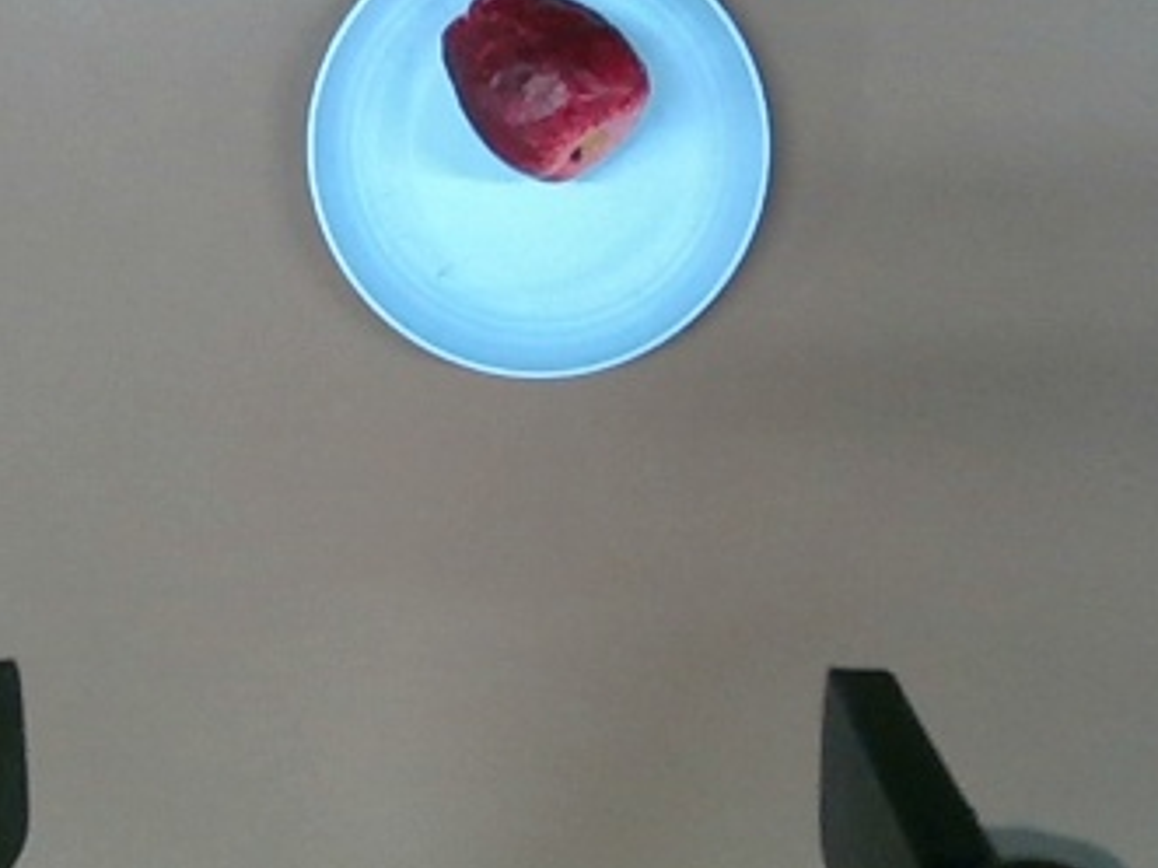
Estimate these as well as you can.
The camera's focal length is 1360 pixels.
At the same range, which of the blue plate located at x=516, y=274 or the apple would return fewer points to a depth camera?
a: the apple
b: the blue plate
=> a: the apple
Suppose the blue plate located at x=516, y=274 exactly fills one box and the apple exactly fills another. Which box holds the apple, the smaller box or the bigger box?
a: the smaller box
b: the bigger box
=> a: the smaller box
